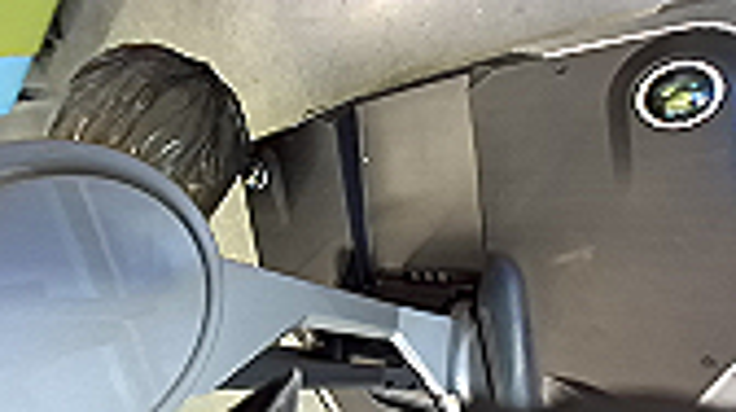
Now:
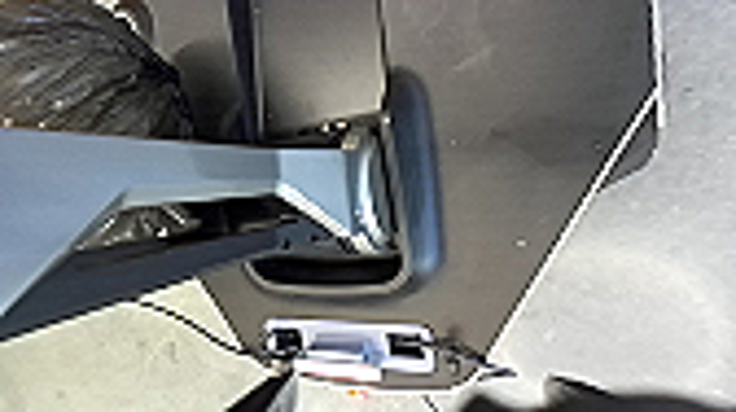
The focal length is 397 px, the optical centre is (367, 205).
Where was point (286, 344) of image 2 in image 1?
out of view
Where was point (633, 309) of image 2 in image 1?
out of view
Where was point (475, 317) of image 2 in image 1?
out of view
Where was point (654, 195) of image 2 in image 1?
out of view
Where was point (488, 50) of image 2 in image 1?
[588, 250]
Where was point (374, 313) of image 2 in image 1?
out of view
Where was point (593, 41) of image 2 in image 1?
[703, 265]
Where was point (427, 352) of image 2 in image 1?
out of view
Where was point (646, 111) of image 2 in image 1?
out of view
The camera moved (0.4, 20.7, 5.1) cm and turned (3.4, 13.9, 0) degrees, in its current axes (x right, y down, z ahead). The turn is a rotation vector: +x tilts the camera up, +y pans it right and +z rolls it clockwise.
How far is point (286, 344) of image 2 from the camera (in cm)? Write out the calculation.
In image 1: out of view, so can't triangulate
Depth ≈ 50.1 cm
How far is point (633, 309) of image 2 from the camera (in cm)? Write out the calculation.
In image 1: out of view, so can't triangulate
Depth ≈ 65.2 cm
